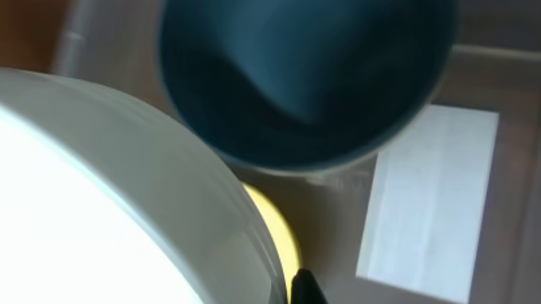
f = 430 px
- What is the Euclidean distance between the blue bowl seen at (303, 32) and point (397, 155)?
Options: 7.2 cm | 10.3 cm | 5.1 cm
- 10.3 cm
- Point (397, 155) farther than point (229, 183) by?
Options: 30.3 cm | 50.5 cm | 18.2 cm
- 18.2 cm
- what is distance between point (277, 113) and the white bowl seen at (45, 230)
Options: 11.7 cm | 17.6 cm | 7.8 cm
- 17.6 cm
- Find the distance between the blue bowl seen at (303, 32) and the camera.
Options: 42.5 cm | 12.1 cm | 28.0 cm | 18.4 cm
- 28.0 cm
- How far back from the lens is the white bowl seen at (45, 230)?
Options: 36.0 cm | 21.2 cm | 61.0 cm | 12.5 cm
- 12.5 cm
